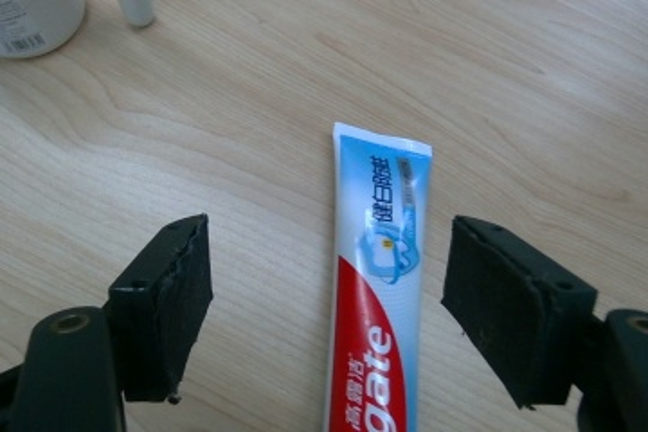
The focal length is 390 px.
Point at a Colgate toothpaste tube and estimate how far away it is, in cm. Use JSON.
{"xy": [377, 297], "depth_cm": 16.9}
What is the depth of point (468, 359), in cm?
19.3
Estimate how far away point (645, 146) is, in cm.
24.7
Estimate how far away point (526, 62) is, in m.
0.26
